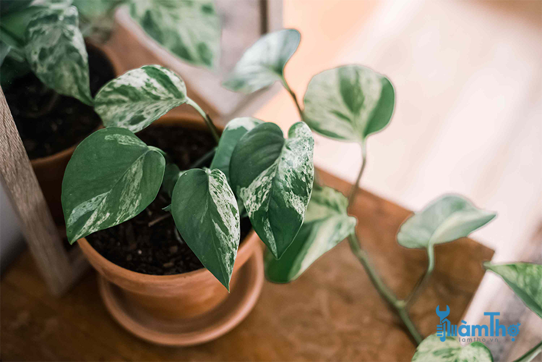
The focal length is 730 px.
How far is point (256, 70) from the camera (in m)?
0.575
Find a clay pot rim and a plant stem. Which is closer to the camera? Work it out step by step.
Clay pot rim: at (155, 277), depth ≈ 52.9 cm
Plant stem: at (371, 269), depth ≈ 63.8 cm
Comparison: 52.9 < 63.8
Closer: clay pot rim
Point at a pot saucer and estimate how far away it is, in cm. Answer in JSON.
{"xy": [193, 324], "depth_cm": 63.2}
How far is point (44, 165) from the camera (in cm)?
59.7
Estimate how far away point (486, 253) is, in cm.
66.8
